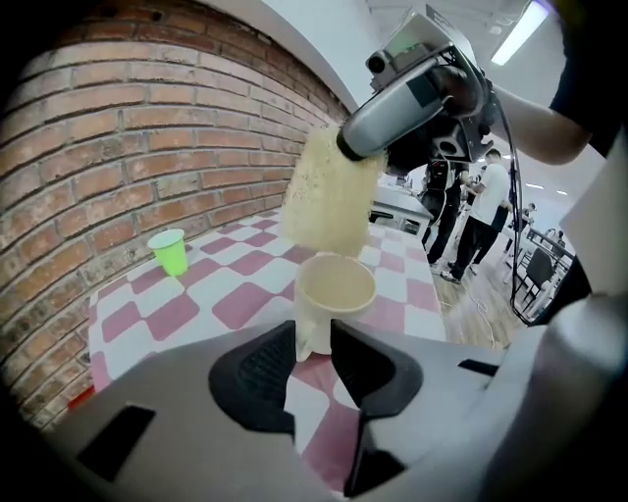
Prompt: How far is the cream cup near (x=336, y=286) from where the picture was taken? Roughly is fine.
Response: around 191 millimeters

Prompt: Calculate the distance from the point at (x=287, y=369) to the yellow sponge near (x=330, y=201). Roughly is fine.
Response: around 114 millimeters

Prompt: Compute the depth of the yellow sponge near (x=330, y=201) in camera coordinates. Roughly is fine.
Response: around 111 millimeters

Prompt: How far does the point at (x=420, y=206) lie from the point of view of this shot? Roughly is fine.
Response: around 1229 millimeters

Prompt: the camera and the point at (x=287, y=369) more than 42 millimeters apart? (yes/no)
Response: yes

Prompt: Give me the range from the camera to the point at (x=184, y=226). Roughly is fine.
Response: around 336 millimeters

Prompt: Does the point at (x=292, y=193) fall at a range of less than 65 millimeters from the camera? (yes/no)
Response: no

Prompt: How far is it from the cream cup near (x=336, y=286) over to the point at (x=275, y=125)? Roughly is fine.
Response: around 649 millimeters

